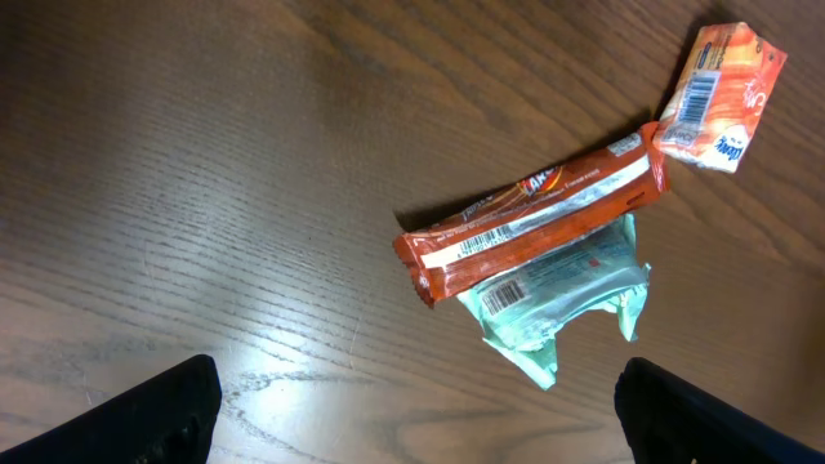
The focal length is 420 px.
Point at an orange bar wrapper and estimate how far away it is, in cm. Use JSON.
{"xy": [712, 115], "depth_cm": 23.1}
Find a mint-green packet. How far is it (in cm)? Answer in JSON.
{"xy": [583, 277], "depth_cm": 24.6}
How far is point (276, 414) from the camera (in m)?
0.273
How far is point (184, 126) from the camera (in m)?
0.208
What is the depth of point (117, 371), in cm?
24.1
